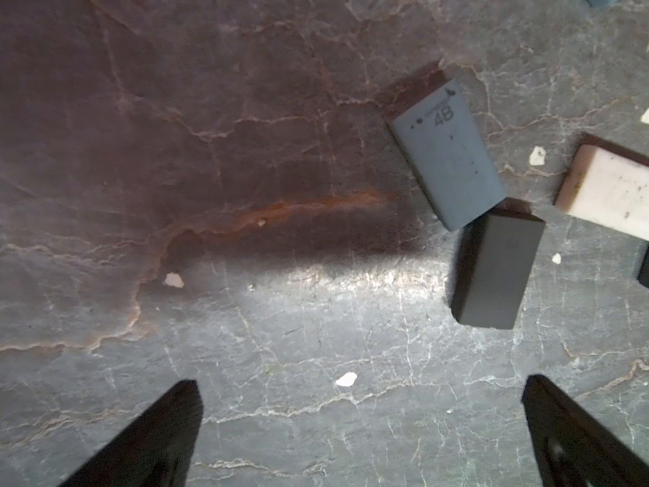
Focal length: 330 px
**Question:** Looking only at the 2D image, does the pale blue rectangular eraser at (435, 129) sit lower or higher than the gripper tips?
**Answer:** Higher.

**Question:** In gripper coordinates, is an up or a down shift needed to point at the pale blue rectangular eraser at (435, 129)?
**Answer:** Up.

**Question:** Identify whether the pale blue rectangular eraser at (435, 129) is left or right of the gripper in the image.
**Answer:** Right.

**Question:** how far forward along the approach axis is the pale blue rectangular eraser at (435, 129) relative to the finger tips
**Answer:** 4.6 cm.

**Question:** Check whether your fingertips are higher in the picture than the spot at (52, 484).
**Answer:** Yes.

